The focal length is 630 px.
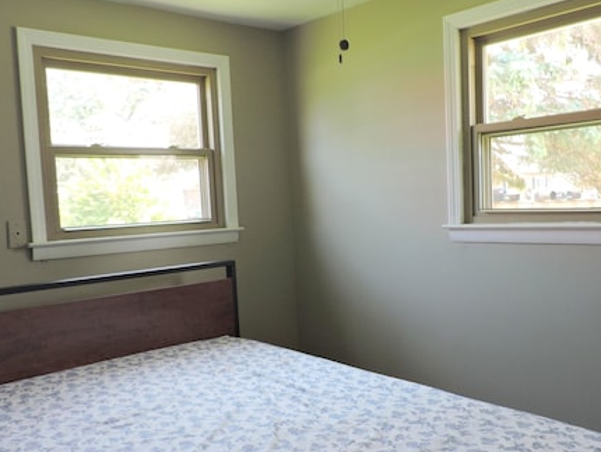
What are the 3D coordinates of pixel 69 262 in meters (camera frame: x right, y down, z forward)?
(-1.07, 0.17, 3.00)

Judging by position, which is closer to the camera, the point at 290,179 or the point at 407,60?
the point at 407,60

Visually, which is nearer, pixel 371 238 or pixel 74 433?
pixel 74 433

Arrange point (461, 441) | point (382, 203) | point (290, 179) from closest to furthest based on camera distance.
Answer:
point (461, 441) < point (382, 203) < point (290, 179)

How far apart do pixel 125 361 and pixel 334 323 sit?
126cm

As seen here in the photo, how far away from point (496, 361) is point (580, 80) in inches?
49.5

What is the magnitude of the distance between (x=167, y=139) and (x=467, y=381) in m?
1.97

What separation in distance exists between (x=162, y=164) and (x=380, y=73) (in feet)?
4.05

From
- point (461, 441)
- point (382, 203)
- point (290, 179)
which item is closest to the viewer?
point (461, 441)

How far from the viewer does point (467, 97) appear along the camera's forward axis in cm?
282

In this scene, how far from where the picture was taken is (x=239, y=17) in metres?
3.46

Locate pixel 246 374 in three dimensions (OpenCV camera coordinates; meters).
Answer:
(-0.20, 0.57, 2.42)

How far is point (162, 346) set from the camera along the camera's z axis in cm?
296

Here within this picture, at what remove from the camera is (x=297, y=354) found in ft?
8.66

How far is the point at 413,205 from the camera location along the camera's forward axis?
3.07 m

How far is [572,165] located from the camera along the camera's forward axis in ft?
8.20

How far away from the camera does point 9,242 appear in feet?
9.36

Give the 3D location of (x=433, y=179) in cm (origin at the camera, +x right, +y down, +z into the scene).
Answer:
(64, -22, 295)

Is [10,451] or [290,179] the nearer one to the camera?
[10,451]

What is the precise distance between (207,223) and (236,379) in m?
1.32

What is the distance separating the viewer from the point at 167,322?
9.77 feet

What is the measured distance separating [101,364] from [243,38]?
194cm

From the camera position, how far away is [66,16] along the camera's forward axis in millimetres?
3010
